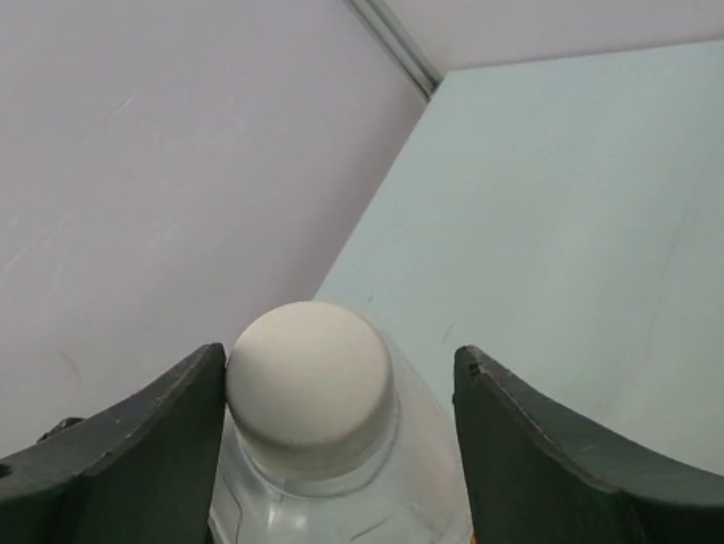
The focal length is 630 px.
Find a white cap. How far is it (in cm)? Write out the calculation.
Pixel: (310, 369)
Edge pixels: (310, 302), (310, 477)
Span in pixels = 477 - 302 = 175 px
Actual span ≈ 4.5 cm
Depth = focal length · actual span / span in pixels = 630 · 4.5 / 175 = 16.2 cm
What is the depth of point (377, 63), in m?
0.93
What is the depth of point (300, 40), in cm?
84.5
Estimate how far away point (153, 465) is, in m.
0.09
